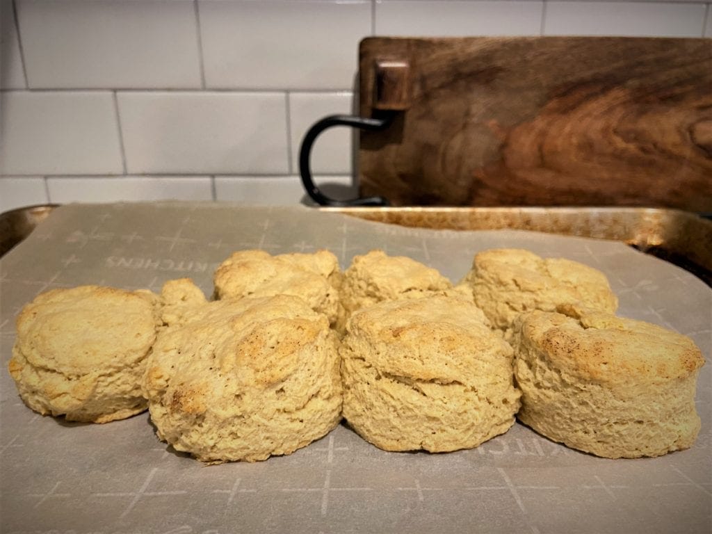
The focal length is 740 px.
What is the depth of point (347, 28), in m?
0.633
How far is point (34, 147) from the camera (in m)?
0.671
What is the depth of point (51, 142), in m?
0.670
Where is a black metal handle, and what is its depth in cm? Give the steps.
Location: (307, 154)
Edges: (318, 204), (354, 115)
Size in the image = √((354 − 318)² + (204 − 115)²) = 96 px
Real size ≈ 8.0 cm
Distance from the camera = focal length × real size ÷ size in the image = 740 × 8.0 ÷ 96 = 61.7 cm
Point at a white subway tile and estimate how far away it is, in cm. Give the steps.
Location: (204, 133)
Edges: (121, 128), (286, 135)
Size in the image = √((286 − 121)² + (135 − 128)²) = 165 px
Real size ≈ 14.9 cm
Distance from the camera = focal length × real size ÷ size in the image = 740 × 14.9 ÷ 165 = 66.8 cm
